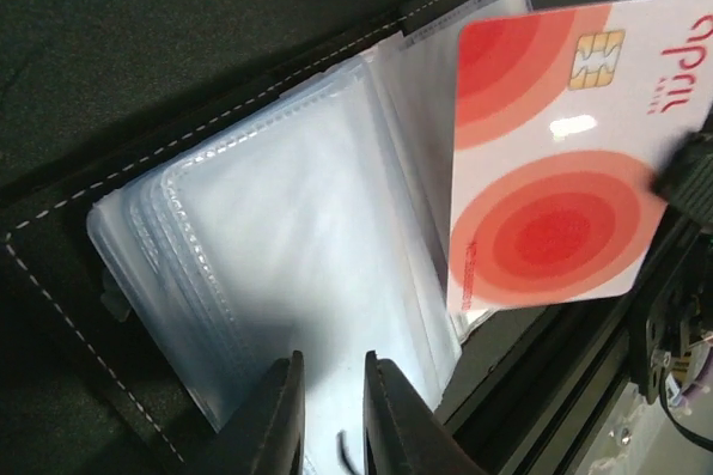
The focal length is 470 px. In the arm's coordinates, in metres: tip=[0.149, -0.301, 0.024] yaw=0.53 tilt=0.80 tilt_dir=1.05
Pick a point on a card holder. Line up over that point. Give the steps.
Card holder: at (296, 242)
Going straight down, the gripper lands at: (313, 371)
Gap right in the image ~ -0.005 m
Gap up in the image ~ 0.029 m
Image right, in the arm's axes = (cos(yaw), sin(yaw)) = (cos(0.53), sin(0.53)) = (0.863, 0.506)
Image up, in the arm's axes = (-sin(yaw), cos(yaw)) = (-0.506, 0.863)
Move = gap right * image right + gap up * image up = -0.005 * (0.863, 0.506) + 0.029 * (-0.506, 0.863) = (-0.019, 0.022) m
Target = tip + move = (0.149, -0.301) + (-0.019, 0.022) = (0.130, -0.279) m
Length of the move = sqrt((-0.019)**2 + 0.022**2) = 0.029 m
Already lined up (within 0.02 m)? 0.029 >= 0.02, so no
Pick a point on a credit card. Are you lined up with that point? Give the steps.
Credit card: at (552, 156)
Going straight down, the gripper lands at: (313, 371)
Gap right in the image ~ 0.046 m
Gap up in the image ~ 0.046 m
Image right, in the arm's axes = (cos(yaw), sin(yaw)) = (cos(0.53), sin(0.53)) = (0.863, 0.506)
Image up, in the arm's axes = (-sin(yaw), cos(yaw)) = (-0.506, 0.863)
Move = gap right * image right + gap up * image up = 0.046 * (0.863, 0.506) + 0.046 * (-0.506, 0.863) = (0.016, 0.063) m
Target = tip + move = (0.149, -0.301) + (0.016, 0.063) = (0.165, -0.238) m
Length of the move = sqrt(0.016**2 + 0.063**2) = 0.065 m
Lined up (within 0.02 m)? 0.065 >= 0.02, so no
